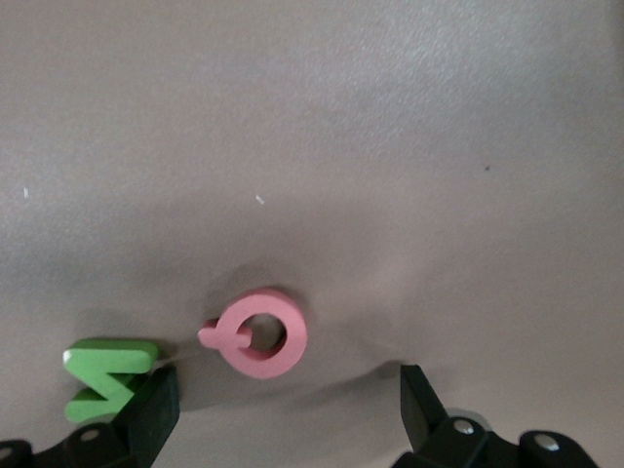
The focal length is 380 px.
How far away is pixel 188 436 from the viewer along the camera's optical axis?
150 mm

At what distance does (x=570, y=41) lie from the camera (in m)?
0.13

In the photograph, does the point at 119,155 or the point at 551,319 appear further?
the point at 551,319

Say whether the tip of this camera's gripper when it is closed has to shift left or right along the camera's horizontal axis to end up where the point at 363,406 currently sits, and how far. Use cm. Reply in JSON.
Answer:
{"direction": "right", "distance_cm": 3.1}

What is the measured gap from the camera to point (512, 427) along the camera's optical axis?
158 millimetres

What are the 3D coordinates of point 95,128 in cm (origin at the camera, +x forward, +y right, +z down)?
(12.6, -7.4, -3.6)

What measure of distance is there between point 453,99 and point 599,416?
0.15 metres

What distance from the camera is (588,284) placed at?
147mm

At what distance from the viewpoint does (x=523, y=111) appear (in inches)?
5.22

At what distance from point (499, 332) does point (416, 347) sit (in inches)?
1.32

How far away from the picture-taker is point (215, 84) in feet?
0.41

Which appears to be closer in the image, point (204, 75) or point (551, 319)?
point (204, 75)

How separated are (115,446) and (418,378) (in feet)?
0.32

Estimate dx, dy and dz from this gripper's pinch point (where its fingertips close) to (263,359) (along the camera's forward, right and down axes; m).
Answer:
(-0.026, -0.008, -0.014)

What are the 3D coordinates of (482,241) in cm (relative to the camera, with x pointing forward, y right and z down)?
(14.1, 6.3, 0.2)

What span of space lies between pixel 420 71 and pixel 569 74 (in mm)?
53

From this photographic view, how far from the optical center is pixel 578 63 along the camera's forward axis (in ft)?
0.43

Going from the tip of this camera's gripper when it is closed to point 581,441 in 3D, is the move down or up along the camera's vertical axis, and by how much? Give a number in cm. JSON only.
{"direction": "down", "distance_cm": 2.8}

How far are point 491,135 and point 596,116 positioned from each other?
3.9cm

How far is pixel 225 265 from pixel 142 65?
0.07 metres

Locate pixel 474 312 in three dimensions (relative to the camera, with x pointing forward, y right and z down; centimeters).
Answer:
(14.6, 6.2, 3.0)

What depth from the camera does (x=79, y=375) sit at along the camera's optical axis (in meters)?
0.14

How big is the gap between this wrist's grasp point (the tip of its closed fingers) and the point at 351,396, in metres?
0.03

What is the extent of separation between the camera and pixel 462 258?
0.466ft
